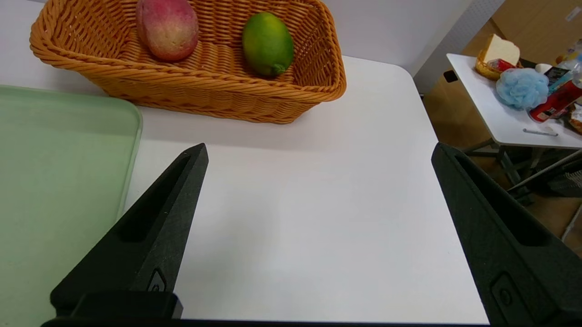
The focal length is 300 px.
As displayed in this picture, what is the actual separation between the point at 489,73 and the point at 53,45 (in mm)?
1249

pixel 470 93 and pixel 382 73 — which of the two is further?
pixel 470 93

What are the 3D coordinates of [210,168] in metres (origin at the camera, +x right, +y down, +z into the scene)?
(-0.091, 0.000, 0.328)

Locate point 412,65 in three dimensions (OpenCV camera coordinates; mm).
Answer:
(218, -188, 542)

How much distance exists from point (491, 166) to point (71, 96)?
1.867m

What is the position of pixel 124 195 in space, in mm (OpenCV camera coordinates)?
(-162, 26, 282)

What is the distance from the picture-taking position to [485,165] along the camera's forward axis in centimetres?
161.3

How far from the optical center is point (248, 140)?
36.3 centimetres

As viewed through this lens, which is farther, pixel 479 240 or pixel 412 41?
pixel 412 41

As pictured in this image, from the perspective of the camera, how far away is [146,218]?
3.51 inches

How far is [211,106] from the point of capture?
1.133ft

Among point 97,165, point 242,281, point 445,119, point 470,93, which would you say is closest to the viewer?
point 242,281

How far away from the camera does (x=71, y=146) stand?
0.979 ft

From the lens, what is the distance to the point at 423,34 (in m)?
0.486

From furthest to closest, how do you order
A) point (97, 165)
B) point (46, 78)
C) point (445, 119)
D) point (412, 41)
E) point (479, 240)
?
point (445, 119) > point (412, 41) > point (46, 78) > point (97, 165) > point (479, 240)

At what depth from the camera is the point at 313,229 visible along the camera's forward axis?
31.8cm

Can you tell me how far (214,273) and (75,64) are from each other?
0.218 m

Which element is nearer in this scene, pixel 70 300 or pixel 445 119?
pixel 70 300

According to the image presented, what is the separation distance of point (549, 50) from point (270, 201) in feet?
9.360

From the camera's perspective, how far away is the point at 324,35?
0.377 metres

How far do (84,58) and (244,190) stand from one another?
0.618ft

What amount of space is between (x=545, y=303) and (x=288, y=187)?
0.919 ft

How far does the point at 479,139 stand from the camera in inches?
68.51
